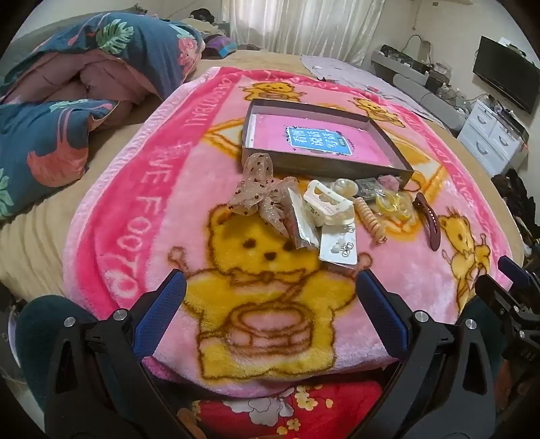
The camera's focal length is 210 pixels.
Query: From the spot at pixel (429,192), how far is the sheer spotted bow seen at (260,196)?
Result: 36.4 cm
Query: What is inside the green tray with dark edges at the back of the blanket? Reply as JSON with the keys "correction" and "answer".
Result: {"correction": "The tray with dark edges is pink inside, not green.", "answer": "A light blue rectangle with writing on it"}
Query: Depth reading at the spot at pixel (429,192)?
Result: Looks like 33.7 cm.
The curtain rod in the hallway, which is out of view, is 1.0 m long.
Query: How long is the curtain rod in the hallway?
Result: The curtain rod in the hallway is 1.0 m long.
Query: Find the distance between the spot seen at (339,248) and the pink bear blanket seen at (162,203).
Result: Looks like 22.6 cm.
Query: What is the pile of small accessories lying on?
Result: The accessories are lying on a pink and yellow blanket with a bear pattern.
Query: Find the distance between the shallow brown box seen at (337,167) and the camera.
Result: Its depth is about 29.8 cm.
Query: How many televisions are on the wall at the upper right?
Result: There is one television on the wall.
